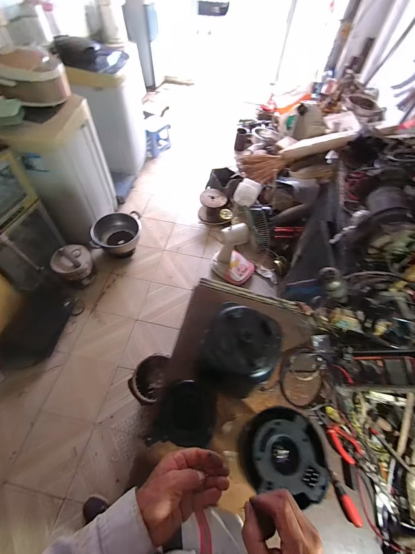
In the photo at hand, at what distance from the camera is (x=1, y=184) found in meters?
1.239

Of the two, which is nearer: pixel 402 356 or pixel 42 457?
pixel 402 356

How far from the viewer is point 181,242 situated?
77.21 inches

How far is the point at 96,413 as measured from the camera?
1.338 metres

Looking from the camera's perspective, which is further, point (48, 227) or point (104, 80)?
point (104, 80)

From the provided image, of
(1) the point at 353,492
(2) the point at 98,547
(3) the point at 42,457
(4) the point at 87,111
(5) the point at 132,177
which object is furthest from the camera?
(5) the point at 132,177

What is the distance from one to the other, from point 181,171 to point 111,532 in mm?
2499

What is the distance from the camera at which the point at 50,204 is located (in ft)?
4.842

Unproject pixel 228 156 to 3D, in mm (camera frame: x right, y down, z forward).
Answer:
(210, -1230, 2611)

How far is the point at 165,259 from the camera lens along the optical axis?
188.4 centimetres

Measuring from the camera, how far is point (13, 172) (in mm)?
1280

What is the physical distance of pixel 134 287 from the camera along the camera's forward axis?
172.6 cm

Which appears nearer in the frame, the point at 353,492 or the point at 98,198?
the point at 353,492

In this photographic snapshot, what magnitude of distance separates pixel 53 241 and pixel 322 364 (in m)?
1.569

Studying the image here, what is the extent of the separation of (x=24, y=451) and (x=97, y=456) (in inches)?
13.15

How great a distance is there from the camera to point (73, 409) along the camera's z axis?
1.328 metres

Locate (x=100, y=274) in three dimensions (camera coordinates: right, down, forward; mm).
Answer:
(-729, -19, 1744)

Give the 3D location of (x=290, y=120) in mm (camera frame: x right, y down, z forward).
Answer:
(737, -1388, 2267)

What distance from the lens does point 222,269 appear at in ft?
5.895

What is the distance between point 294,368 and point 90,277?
140.6 centimetres

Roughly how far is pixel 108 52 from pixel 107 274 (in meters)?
1.534

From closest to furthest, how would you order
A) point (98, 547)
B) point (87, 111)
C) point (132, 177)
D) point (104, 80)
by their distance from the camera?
point (98, 547)
point (87, 111)
point (104, 80)
point (132, 177)

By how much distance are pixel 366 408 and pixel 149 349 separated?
3.695 ft
